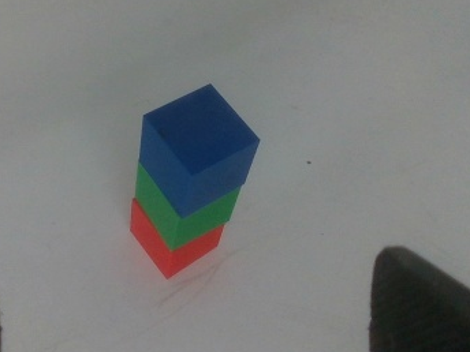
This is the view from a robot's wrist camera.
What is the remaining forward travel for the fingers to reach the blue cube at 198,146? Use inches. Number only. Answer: 9
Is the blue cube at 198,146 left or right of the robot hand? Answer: right
